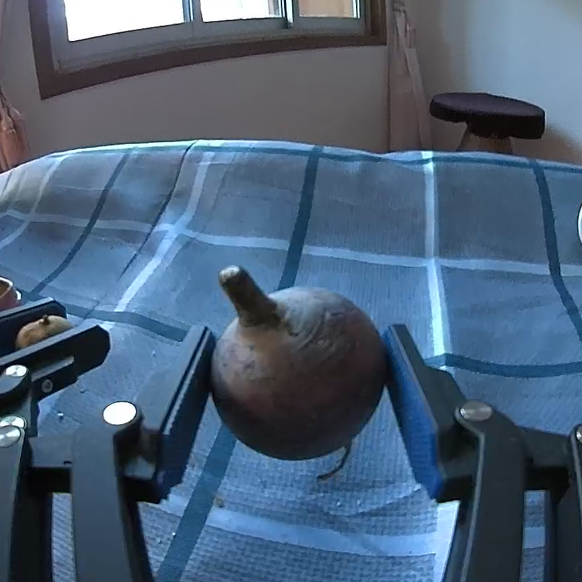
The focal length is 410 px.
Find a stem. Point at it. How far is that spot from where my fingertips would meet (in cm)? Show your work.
Where the fingertips would meet: pixel (298, 342), depth: about 12.9 cm
Stem: pixel (257, 310), depth: about 9.6 cm
Forward = object depth - fingertip depth = 9.6 - 12.9 = -3.3 cm
Right of the fingertips: about -1.0 cm
Down from the fingertips: about -1.7 cm
Total distance = sqrt(forward^2 + right^2 + down^2) = sqrt((-3.3)^2 + (-1.0)^2 + (-1.7)^2) = 3.8 cm
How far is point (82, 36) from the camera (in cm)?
107.5
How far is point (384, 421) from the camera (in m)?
0.174
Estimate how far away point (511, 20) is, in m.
1.824
